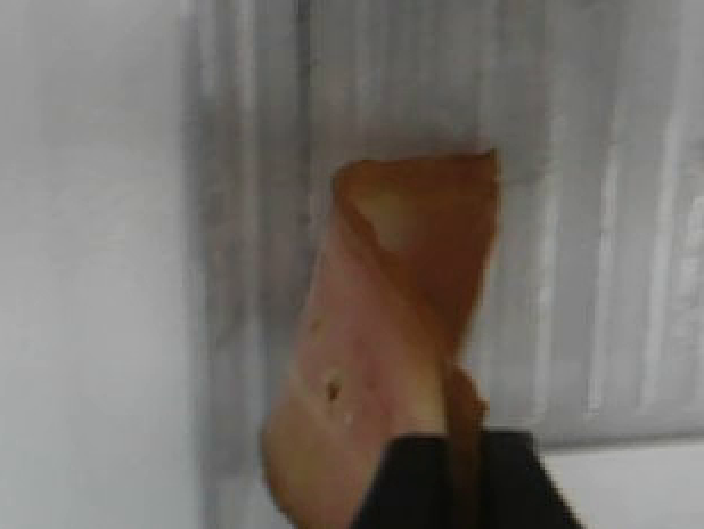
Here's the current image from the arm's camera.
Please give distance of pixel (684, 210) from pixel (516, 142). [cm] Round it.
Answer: Estimated: 4 cm.
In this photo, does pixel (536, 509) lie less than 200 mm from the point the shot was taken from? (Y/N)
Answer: Y
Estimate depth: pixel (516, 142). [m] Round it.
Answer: I'd estimate 0.20 m.
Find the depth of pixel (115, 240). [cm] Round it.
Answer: 20 cm.
